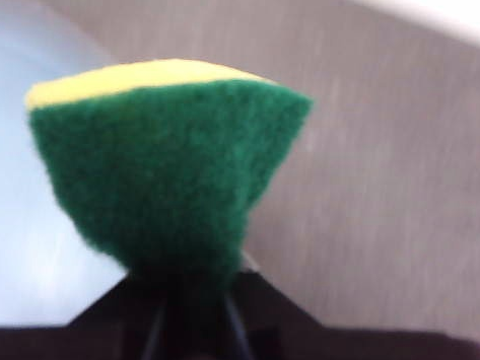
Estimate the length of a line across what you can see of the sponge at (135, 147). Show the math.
Actual size ~ 4.9 cm
Endpoints: (26, 99), (255, 201)
Size in the image = sqrt((255 - 26)**2 + (201 - 99)**2) = 251 px
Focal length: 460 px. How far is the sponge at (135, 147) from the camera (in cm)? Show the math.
Distance from the camera = focal length * actual size / size in the image = 460 * 4.9 / 251 = 9.0 cm
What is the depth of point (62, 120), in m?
0.080
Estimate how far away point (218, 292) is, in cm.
9.3
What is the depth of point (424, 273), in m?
0.413
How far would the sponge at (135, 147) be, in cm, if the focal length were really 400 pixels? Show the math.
Distance from the camera = focal length * actual size / size in the image = 400 * 4.9 / 251 = 7.8 cm
